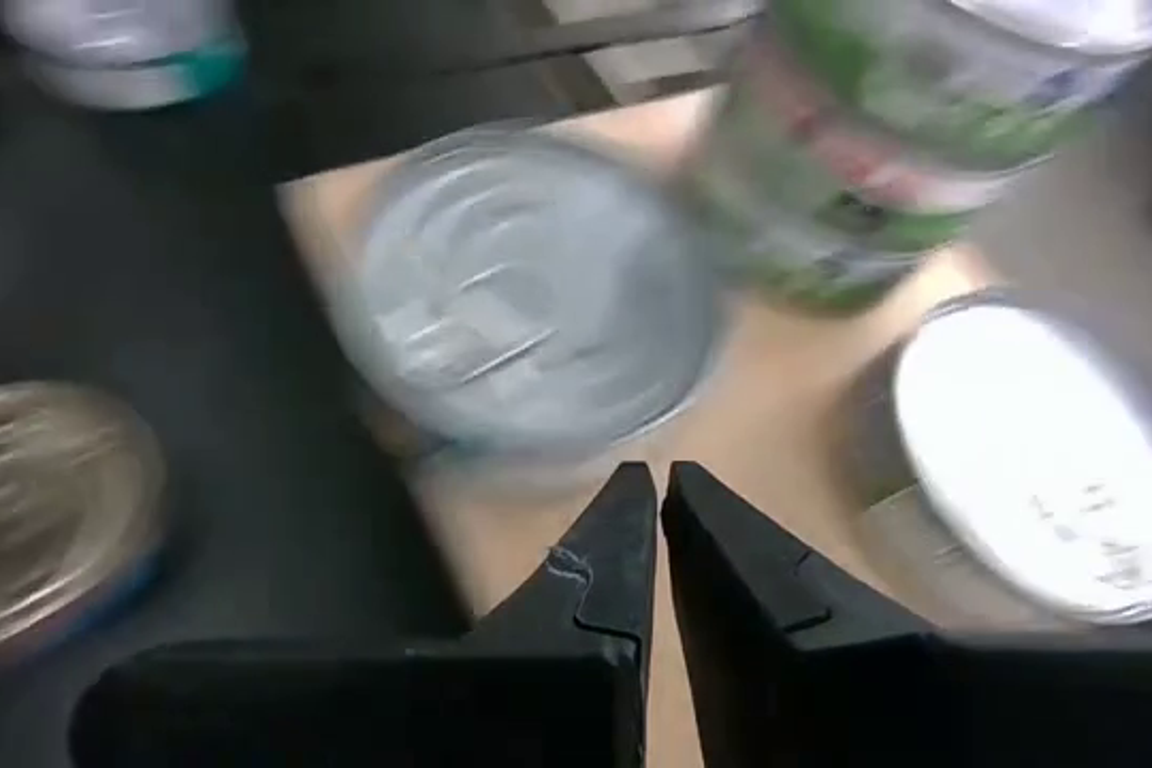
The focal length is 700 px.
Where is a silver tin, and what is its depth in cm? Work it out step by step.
Location: (43, 455)
Edge pixels: (45, 385), (45, 645)
Span in pixels = 645 − 385 = 260 px
Actual span ≈ 8.7 cm
Depth = focal length × actual span ÷ span in pixels = 700 × 8.7 ÷ 260 = 23.4 cm
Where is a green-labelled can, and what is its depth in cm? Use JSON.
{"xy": [978, 73], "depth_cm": 13.3}
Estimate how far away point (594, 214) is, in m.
0.165
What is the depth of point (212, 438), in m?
0.290
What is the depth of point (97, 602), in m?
0.232
